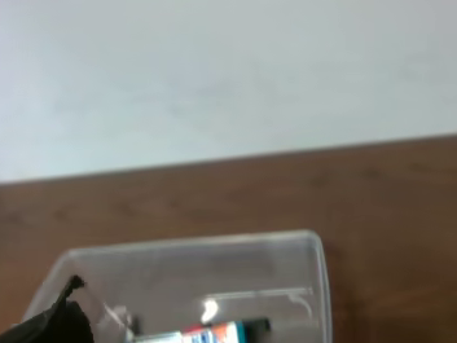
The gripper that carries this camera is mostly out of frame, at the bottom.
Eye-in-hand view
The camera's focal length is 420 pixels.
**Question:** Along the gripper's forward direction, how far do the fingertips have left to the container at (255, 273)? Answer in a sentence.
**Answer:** The forward distance from the fingertips along the approach axis to the container at (255, 273) is 0.35 meters.

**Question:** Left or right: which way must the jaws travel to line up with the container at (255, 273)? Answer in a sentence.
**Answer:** To bring the tool in line with the container at (255, 273), nudge it left.

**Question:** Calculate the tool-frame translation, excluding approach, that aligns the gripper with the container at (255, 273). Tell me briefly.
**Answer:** Move 0.04 meters left and 0.25 meters down.

